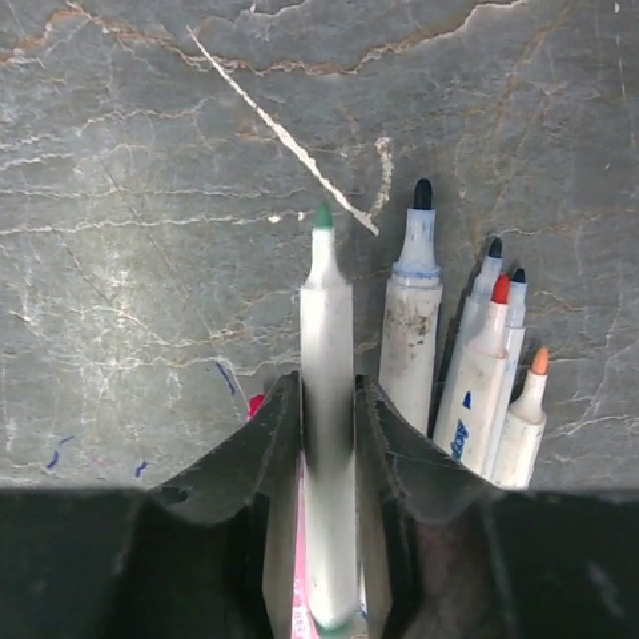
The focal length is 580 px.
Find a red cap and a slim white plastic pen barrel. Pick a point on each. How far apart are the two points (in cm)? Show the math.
Red cap: pixel (501, 289), depth: about 15.4 cm
Slim white plastic pen barrel: pixel (414, 289), depth: about 15.0 cm
Offset across the image: about 2.4 cm
Depth offset = 15.4 - 15.0 = 0.4 cm
Total distance = sqrt(offset across the image^2 + depth offset^2) = sqrt(2.4^2 + 0.4^2) = 2.4 cm
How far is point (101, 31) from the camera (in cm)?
14.2
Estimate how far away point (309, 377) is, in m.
0.135
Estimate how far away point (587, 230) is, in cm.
15.6
